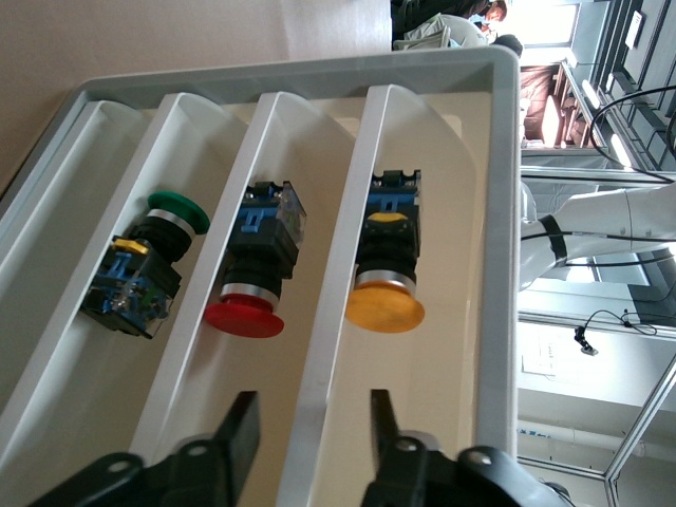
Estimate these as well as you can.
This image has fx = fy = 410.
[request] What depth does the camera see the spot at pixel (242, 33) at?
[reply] 47 cm
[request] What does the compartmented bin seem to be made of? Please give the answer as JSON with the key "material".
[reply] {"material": "plastic"}
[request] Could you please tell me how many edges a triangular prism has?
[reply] Nine edges
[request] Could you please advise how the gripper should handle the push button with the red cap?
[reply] Grip it gently around its sturdy body and lift it straight up, avoiding pressing the cap or knocking the divider walls.
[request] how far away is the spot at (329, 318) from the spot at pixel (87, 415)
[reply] 14 cm
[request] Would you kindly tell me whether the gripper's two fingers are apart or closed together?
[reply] The gripper's two fingers are apart.
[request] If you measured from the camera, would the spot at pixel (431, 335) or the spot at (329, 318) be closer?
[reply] the spot at (329, 318)
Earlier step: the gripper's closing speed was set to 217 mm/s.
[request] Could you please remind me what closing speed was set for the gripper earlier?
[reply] The gripper's closing speed was set to 217 mm/s.
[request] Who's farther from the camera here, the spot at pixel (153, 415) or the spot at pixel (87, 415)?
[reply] the spot at pixel (87, 415)
